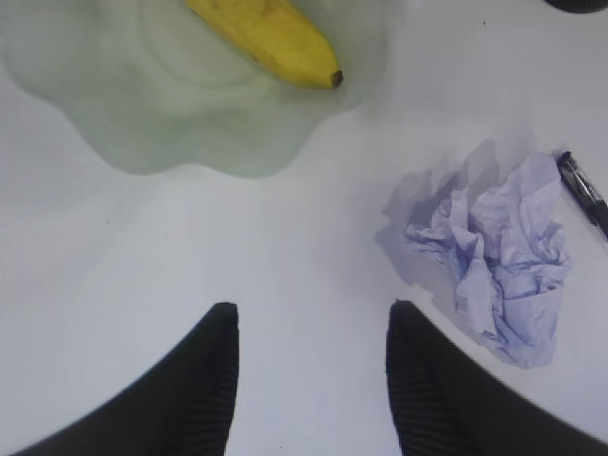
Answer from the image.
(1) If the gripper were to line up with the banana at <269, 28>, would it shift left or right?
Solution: left
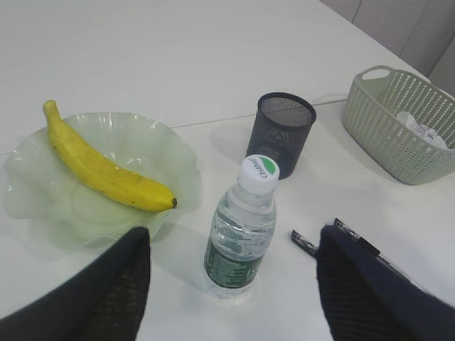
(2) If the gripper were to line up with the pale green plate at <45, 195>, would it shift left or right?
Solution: left
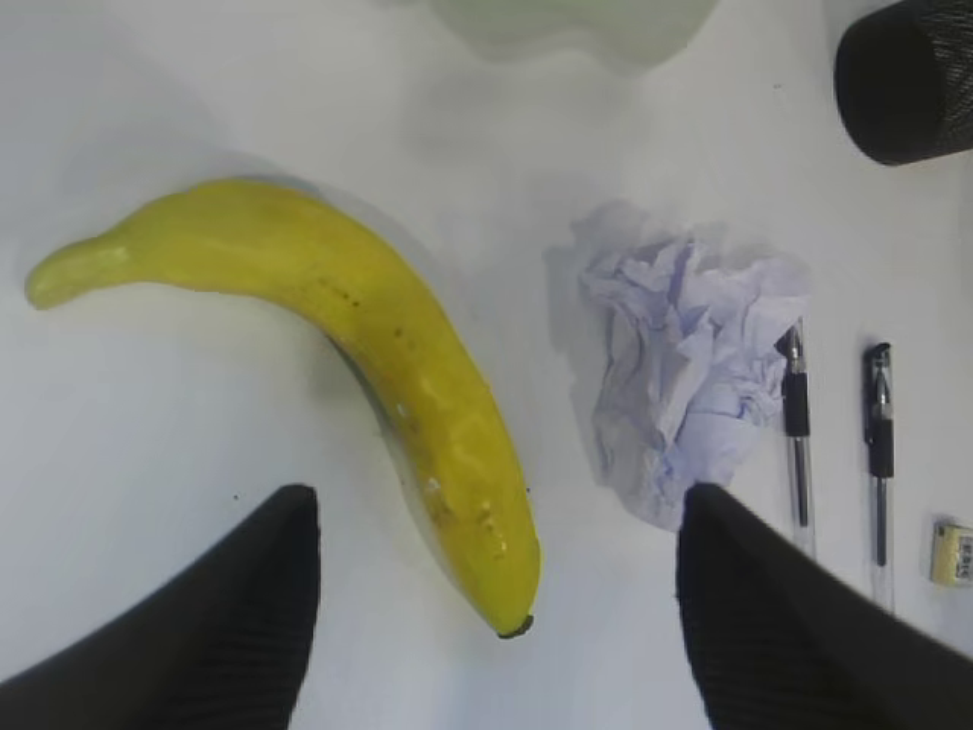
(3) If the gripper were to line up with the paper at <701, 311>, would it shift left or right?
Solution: right
